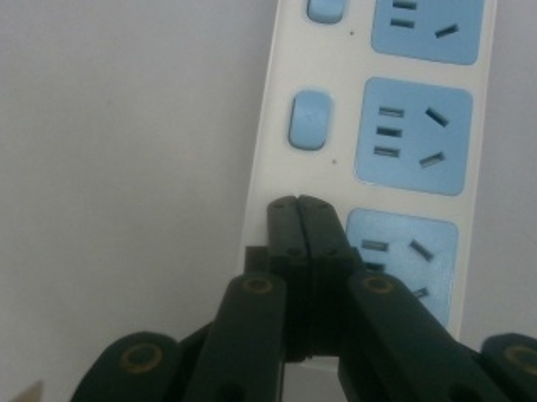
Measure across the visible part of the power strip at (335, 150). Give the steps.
Real size ~ 6.9 cm
Endpoints: (257, 141), (477, 168)
Size in pixels = sqrt((477 - 257)**2 + (168 - 141)**2) = 222 px
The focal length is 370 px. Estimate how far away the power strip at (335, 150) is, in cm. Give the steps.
Depth = focal length * real size / size in pixels = 370 * 6.9 / 222 = 11.5 cm
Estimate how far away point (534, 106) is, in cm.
14.3
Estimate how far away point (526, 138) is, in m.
0.14
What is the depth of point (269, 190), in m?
0.11
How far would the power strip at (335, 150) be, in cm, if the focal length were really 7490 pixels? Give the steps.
Depth = focal length * real size / size in pixels = 7490 * 6.9 / 222 = 232.8 cm
